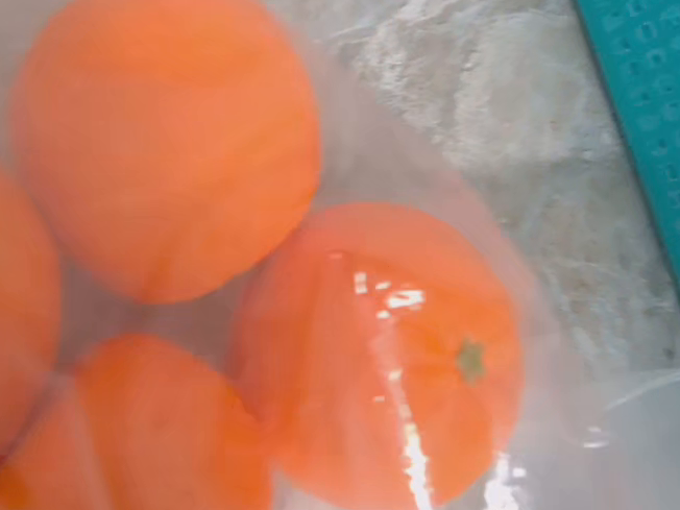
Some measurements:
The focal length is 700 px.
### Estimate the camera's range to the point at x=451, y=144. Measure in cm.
27.2 centimetres.

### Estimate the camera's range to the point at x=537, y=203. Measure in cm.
28.9 centimetres.

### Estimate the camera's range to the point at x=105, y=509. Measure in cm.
13.4 centimetres.

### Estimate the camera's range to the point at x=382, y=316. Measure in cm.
16.7 centimetres.

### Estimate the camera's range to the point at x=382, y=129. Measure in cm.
25.6 centimetres.

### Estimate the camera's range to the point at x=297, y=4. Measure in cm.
24.6 centimetres.

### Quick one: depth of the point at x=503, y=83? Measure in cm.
29.1 centimetres.

